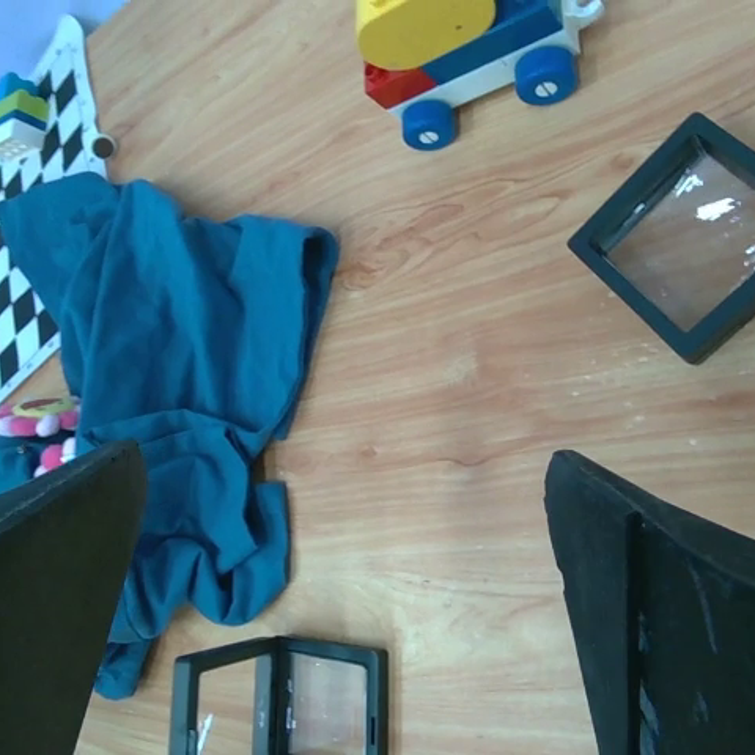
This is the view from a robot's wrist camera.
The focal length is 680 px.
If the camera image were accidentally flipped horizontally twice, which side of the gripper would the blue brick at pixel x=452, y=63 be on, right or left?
Right.
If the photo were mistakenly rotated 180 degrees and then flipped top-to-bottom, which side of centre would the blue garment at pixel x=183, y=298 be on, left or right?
Right.
